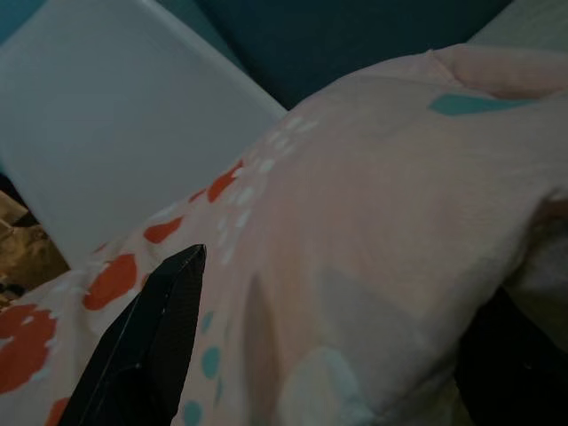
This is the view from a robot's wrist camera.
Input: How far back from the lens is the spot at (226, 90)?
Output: About 39.6 centimetres.
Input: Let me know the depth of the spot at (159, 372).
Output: The depth is 7.4 centimetres.
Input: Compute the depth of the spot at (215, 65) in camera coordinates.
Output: 39.2 centimetres or so.
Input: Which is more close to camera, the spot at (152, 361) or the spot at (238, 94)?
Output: The spot at (152, 361) is closest.
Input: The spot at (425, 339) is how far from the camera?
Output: Estimated at 7.4 centimetres.
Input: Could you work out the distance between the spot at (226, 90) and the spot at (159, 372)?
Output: 36.2 centimetres or so.
